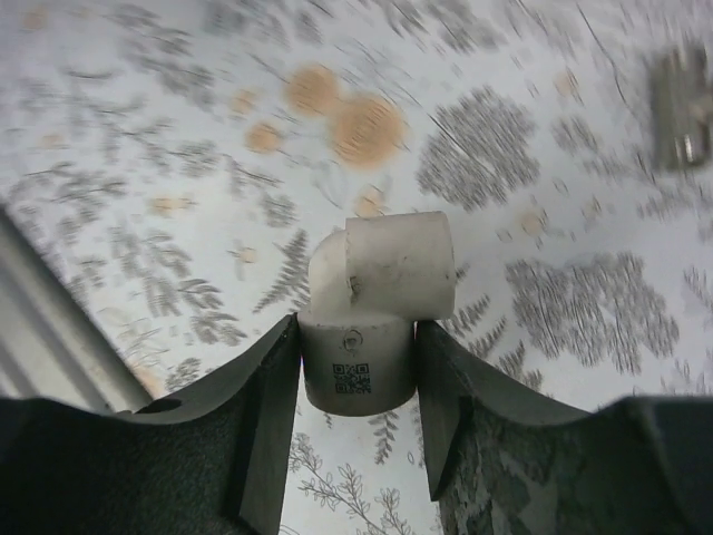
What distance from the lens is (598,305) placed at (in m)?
0.193

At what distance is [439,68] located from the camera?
0.741 feet

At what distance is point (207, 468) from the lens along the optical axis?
0.061 metres

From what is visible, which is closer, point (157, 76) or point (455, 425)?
point (455, 425)

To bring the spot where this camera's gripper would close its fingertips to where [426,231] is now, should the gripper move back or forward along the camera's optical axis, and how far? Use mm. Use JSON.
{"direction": "back", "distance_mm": 27}

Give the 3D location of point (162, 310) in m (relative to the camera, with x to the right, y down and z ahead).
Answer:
(-0.108, 0.021, 0.237)

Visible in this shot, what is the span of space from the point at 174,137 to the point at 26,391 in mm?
169

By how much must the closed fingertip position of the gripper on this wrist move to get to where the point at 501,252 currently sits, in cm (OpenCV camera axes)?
(6.7, -2.8, 5.6)

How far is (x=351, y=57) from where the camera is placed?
0.238m

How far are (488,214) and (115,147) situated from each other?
0.221 meters

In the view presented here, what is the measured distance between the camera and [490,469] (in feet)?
0.213

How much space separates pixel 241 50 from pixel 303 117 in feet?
0.202

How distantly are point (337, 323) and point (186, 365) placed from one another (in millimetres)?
141

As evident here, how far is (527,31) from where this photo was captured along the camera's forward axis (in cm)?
21.9

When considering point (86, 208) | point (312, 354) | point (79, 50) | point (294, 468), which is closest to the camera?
point (312, 354)

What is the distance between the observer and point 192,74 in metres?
0.258

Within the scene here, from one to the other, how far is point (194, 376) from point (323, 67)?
0.594 ft

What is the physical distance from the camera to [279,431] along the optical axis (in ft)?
0.361

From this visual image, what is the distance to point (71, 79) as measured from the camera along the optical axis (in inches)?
10.91

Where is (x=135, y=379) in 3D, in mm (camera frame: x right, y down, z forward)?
(-122, 58, 234)

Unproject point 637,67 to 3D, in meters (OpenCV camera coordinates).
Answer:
(0.132, -0.098, 0.205)

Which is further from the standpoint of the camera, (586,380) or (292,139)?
(292,139)

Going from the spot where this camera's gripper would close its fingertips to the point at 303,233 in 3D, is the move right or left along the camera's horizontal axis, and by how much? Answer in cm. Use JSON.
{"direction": "left", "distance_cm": 2.9}

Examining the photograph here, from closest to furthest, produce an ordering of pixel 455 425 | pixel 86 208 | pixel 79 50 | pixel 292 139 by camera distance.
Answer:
pixel 455 425
pixel 292 139
pixel 86 208
pixel 79 50

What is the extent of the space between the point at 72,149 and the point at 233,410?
26.9 centimetres

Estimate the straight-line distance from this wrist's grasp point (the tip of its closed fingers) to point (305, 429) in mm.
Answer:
88

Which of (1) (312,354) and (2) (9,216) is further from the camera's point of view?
(2) (9,216)
